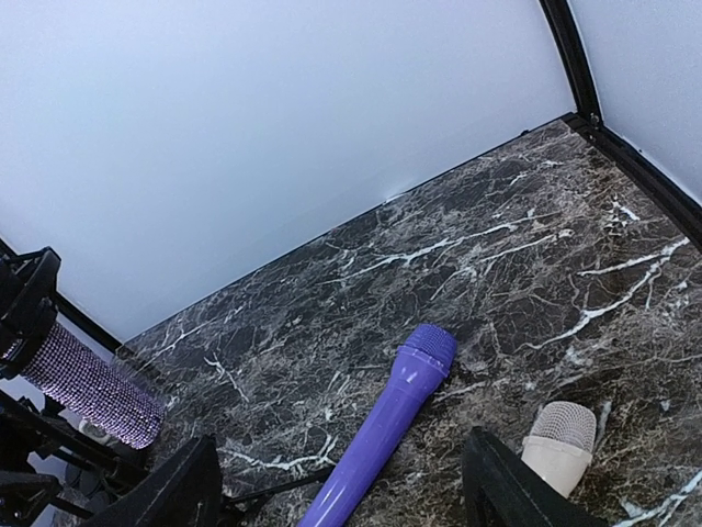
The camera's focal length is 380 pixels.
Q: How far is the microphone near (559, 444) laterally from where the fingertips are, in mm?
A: Should be 130mm to the right.
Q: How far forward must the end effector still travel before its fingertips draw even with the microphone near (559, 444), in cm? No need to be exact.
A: Still 6cm.
